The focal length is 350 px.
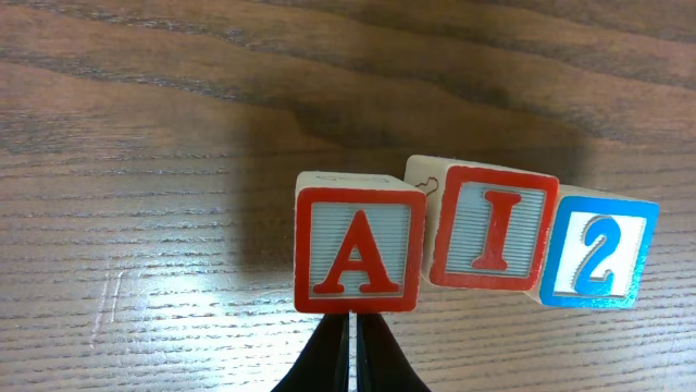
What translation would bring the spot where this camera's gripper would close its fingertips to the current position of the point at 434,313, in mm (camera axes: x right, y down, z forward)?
(30, 6, 25)

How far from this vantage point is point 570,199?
0.086 meters

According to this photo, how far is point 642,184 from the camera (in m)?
0.123

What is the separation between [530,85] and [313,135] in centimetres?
7.0

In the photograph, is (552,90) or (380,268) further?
(552,90)

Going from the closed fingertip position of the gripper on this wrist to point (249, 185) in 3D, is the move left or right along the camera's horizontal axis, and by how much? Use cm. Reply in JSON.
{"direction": "left", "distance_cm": 2.9}

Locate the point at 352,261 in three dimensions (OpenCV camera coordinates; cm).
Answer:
(0.0, 1.5, 8.0)

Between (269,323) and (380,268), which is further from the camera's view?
(269,323)

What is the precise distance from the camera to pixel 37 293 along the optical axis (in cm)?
10.0

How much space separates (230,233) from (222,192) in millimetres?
13

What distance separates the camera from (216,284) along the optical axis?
0.108 meters

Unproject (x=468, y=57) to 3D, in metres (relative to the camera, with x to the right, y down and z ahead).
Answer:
(0.036, -0.042, 0.106)

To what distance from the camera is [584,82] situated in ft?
0.372

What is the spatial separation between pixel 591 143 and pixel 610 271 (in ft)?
0.157

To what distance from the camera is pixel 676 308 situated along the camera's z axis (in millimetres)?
135

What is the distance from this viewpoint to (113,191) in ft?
0.324

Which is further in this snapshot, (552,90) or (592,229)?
(552,90)

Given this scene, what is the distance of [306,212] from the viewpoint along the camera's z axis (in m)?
0.077

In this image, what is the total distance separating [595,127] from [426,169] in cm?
6.9

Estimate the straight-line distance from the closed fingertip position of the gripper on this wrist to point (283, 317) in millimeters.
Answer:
27

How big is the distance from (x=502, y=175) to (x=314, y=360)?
0.188 feet

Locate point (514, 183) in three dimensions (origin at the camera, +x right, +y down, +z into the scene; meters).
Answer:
(0.039, -0.003, 0.083)

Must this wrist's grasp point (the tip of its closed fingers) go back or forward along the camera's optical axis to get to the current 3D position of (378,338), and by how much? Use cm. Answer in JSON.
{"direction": "back", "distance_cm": 2.3}

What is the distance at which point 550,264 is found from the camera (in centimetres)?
8.8

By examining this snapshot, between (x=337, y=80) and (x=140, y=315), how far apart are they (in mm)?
92
